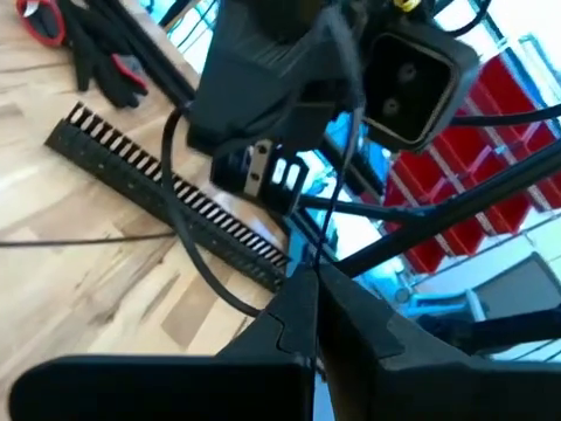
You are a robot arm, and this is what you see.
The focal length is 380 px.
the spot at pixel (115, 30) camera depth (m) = 0.618
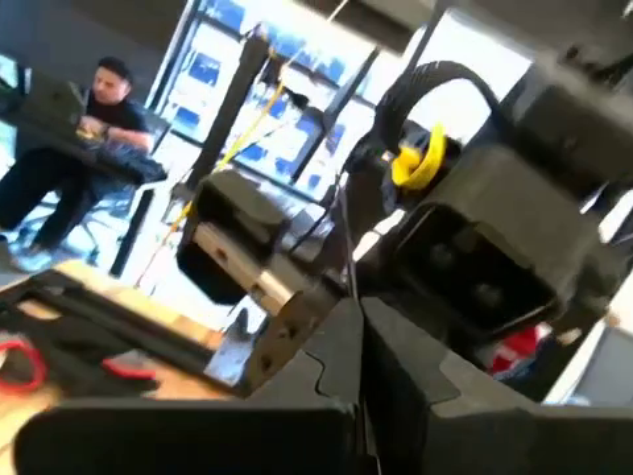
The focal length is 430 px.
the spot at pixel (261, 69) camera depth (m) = 1.049
